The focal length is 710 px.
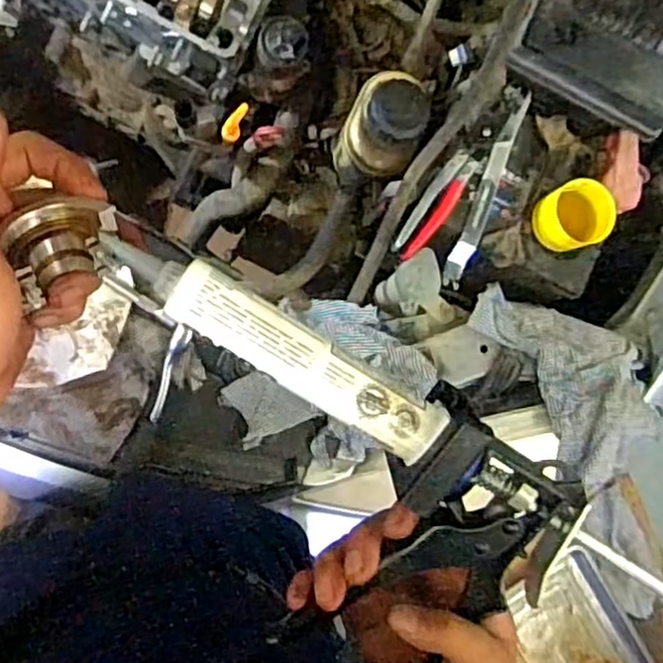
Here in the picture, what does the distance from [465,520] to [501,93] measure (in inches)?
22.40

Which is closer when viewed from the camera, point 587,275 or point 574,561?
point 587,275

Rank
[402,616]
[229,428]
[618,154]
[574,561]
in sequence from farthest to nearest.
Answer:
1. [574,561]
2. [618,154]
3. [229,428]
4. [402,616]

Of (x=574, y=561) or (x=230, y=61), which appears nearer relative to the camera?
(x=230, y=61)

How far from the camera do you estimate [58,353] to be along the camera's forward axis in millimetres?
693

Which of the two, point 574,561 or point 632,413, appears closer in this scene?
point 632,413

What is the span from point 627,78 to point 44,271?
71.9 cm

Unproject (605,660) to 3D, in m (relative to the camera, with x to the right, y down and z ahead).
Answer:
(0.614, 0.750, 1.649)

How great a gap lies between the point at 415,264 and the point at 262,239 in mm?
426

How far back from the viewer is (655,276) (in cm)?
86.9

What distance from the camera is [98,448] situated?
2.485ft

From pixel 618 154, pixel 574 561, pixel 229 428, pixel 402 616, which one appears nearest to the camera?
pixel 402 616

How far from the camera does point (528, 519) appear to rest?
1.212 feet

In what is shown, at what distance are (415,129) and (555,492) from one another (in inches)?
21.16

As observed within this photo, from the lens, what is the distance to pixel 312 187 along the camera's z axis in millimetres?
1051

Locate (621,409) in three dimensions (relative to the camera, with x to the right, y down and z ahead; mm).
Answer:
(309, 87, 801)

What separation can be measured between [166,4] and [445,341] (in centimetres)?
48.9

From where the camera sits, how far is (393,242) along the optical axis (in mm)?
789

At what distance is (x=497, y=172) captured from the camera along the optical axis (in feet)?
2.739

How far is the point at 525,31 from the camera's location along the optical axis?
813mm

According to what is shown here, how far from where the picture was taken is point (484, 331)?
798 millimetres

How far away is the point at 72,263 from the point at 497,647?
0.975 ft

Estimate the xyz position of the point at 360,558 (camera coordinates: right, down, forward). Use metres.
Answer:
(0.014, 0.120, 0.370)
